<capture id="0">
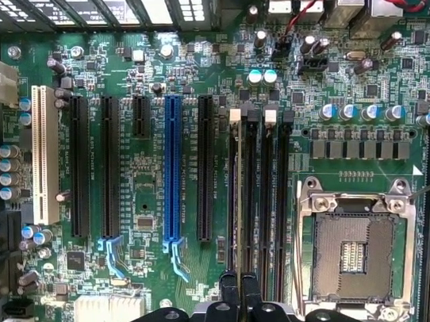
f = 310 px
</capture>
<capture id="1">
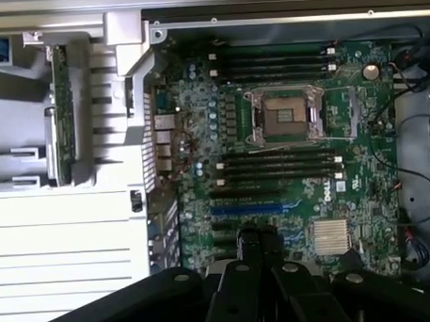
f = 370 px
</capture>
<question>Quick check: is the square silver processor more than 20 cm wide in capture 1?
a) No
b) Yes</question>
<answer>a) No</answer>
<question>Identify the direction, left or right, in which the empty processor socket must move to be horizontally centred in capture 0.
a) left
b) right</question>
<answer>a) left</answer>
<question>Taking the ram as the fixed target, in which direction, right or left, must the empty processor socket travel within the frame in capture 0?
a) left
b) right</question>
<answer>a) left</answer>
